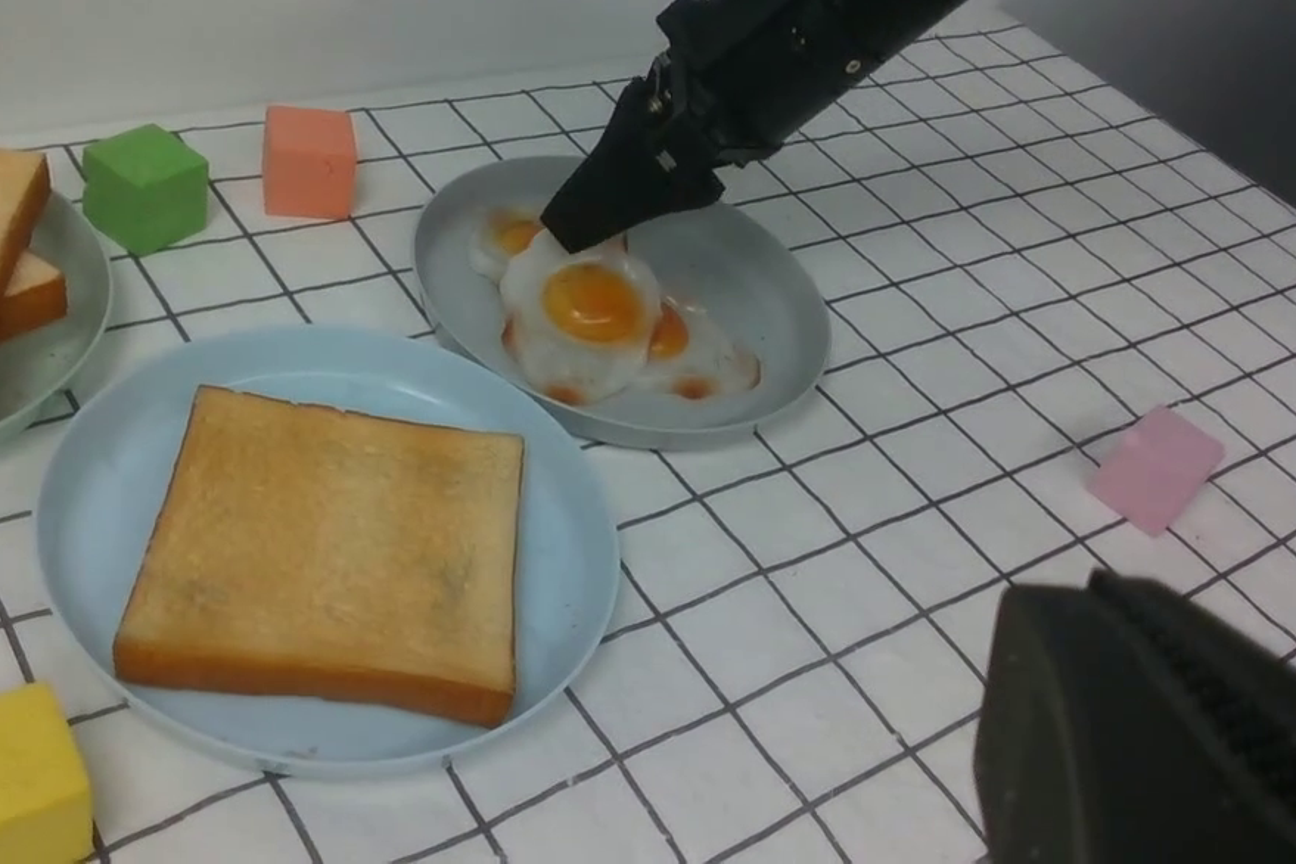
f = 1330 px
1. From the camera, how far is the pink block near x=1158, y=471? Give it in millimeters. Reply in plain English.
The pink block near x=1158, y=471 sits 555 mm from the camera.
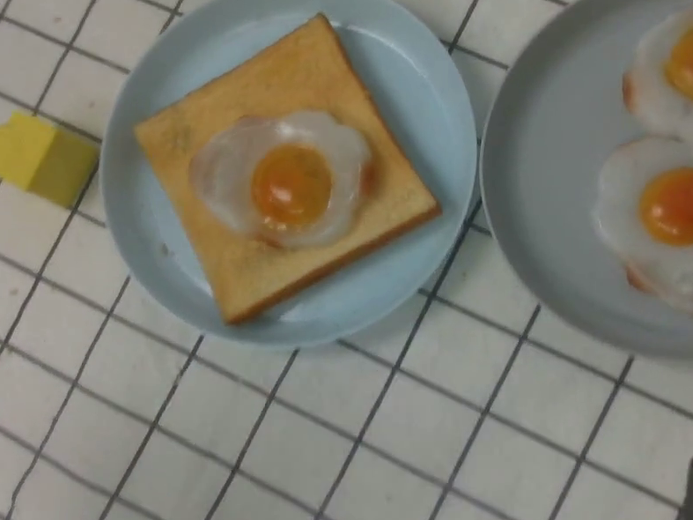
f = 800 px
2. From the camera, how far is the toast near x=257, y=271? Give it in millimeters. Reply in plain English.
The toast near x=257, y=271 sits 379 mm from the camera.
